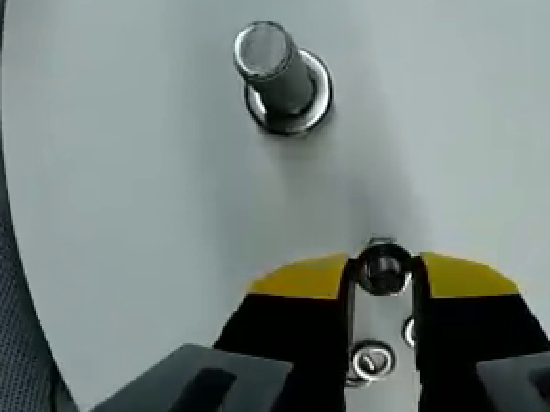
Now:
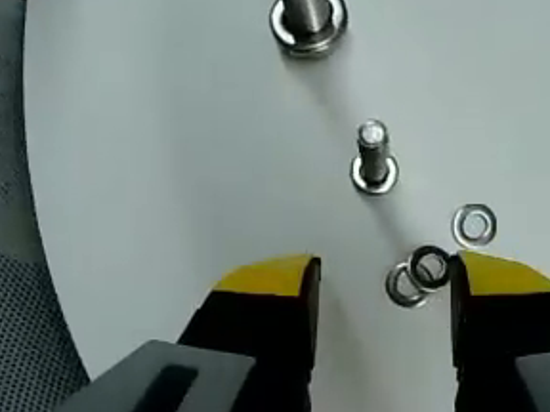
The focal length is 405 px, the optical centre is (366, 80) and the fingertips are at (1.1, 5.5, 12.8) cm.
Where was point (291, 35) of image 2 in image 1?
[267, 113]
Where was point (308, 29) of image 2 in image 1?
[286, 113]
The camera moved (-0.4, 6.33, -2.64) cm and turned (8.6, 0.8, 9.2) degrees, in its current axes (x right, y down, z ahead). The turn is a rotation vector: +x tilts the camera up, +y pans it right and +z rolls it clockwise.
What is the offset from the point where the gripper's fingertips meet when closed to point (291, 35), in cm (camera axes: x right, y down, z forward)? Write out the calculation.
In image 1: (267, 113)
Lens distortion: small
Without the rotation = (267, 113) rotated by (-8.6, -0.8, -9.2) degrees = (270, 192)
Disparity in y = 192 - 35 = 157 px
Pixels from centre = 192 - 80 = 112 px
Depth = (focal length * move down - pixels from centre * move ahead) / disparity = (405 * 6.33 - 112 * (-2.64)) / 157 = (2563.65 - (-295.68)) / 157 = 2859.33 / 157 = 18.2 cm
Right of the camera = (x - centre x) * depth / focal length = (291 - 366) * 18.2 / 405 = -3.4 cm
Down from the camera = (y - centre y) * depth / focal length = (35 - 80) * 18.2 / 405 = -2.0 cm
Offset = (right, down, depth) - fingertips = (-3.4, -2.0, 18.2) - (1.1, 5.5, 12.8) = (-4.5, -7.5, 5.4) cm
Between the fingers? no
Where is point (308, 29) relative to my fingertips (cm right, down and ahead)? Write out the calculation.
In image 1: (286, 113)
Lens distortion: small
Without the rotation = (286, 113) rotated by (-8.6, -0.8, -9.2) degrees = (289, 189)
Disparity in y = 189 - 29 = 160 px
Pixels from centre = 189 - 80 = 109 px
Depth = (focal length * move down - pixels from centre * move ahead) / disparity = (405 * 6.33 - 109 * (-2.64)) / 160 = (2563.65 - (-287.76)) / 160 = 2851.41 / 160 = 17.8 cm
Right of the camera = (x - centre x) * depth / focal length = (308 - 366) * 17.8 / 405 = -2.5 cm
Down from the camera = (y - centre y) * depth / focal length = (29 - 80) * 17.8 / 405 = -2.2 cm
Offset = (right, down, depth) - fingertips = (-2.5, -2.2, 17.8) - (1.1, 5.5, 12.8) = (-3.6, -7.7, 5.0) cm
Between the fingers? no
